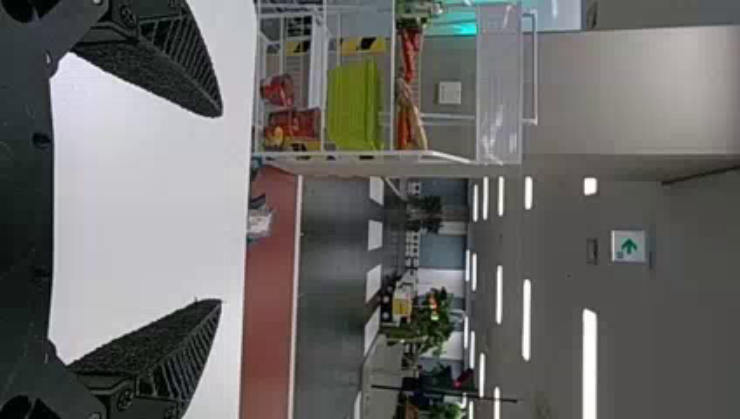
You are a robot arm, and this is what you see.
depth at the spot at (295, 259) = 319 cm
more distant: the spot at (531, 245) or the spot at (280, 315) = the spot at (531, 245)
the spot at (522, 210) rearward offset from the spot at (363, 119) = 523 cm
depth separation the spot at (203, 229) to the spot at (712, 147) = 143 cm
